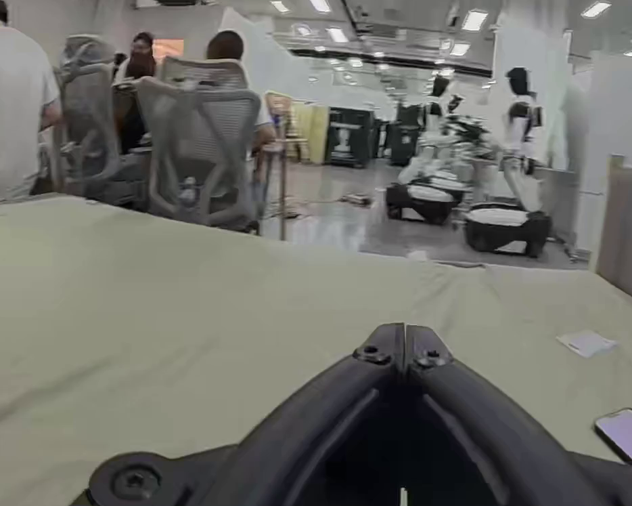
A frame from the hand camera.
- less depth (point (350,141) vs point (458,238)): point (458,238)
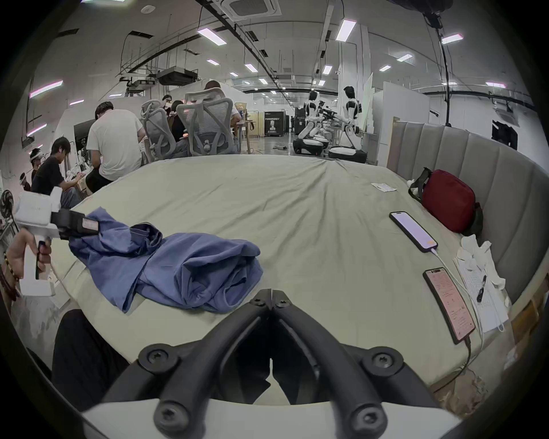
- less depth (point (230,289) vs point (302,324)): point (302,324)
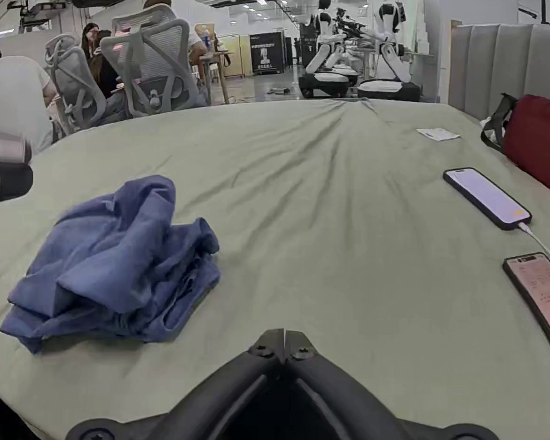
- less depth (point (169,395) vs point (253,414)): point (253,414)
